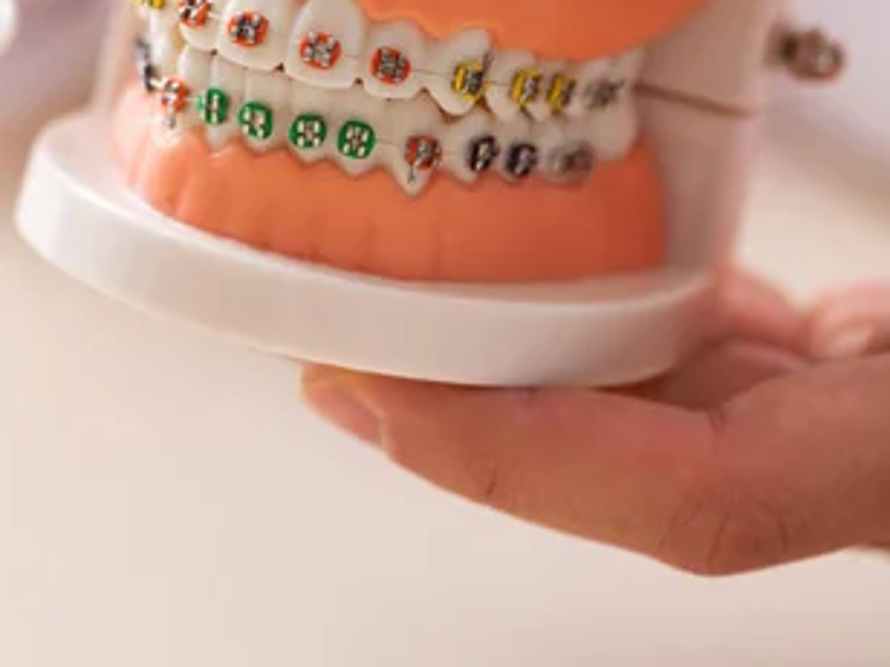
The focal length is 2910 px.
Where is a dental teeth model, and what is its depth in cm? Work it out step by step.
Position in the image: (411, 79)
Edges: (122, 15), (746, 154)
Size in the image = sqrt((746 - 122)^2 + (154 - 15)^2) = 639 px
Physical size: about 7.0 cm
Depth = focal length * physical size / size in the image = 2910 * 7.0 / 639 = 31.9 cm
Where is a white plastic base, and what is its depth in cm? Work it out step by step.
Position in the image: (348, 304)
Edges: (18, 218), (677, 362)
Size in the image = sqrt((677 - 18)^2 + (362 - 218)^2) = 675 px
Physical size: about 7.3 cm
Depth = focal length * physical size / size in the image = 2910 * 7.3 / 675 = 31.5 cm
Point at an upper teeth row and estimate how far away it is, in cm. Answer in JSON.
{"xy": [362, 47], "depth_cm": 31.5}
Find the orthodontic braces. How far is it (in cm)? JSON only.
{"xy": [388, 56], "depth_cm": 31.4}
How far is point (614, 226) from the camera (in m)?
0.34
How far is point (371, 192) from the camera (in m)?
0.32
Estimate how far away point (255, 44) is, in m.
0.31
